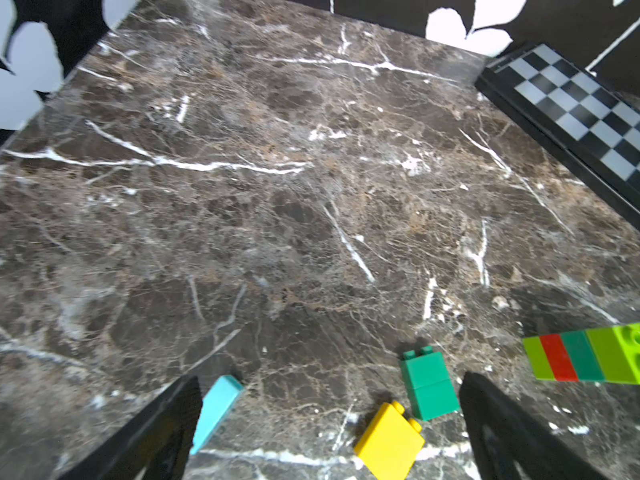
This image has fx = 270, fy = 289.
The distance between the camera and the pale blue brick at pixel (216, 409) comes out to 172 mm.
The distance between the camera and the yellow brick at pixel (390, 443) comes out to 188 mm.
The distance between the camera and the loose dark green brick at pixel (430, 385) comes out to 204 mm.
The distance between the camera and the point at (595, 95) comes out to 348 mm.
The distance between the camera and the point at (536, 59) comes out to 367 mm.
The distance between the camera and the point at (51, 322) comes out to 210 mm.
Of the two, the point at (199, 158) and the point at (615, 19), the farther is the point at (615, 19).
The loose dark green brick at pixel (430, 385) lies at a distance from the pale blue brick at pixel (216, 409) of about 152 mm.
